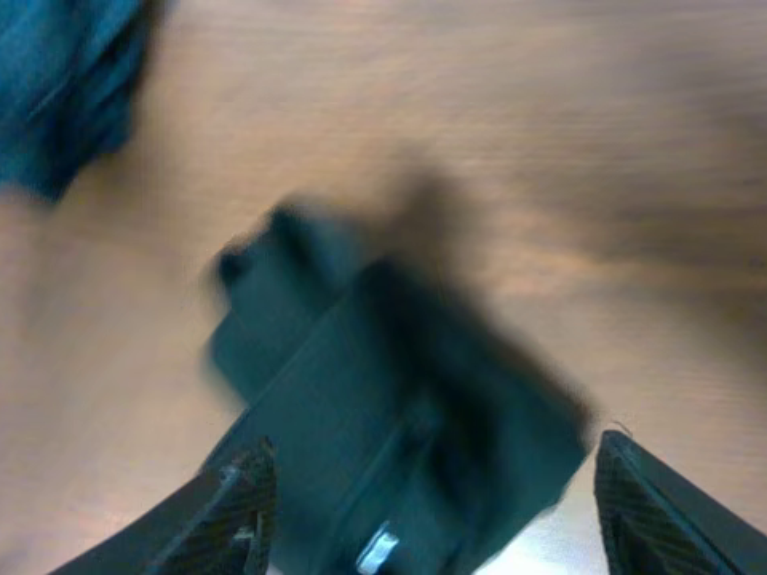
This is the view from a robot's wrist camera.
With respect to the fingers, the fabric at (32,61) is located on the left.
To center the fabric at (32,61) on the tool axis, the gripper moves 28.8 cm to the left and 6.4 cm up.
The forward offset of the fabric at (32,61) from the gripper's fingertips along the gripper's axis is 32.7 cm.
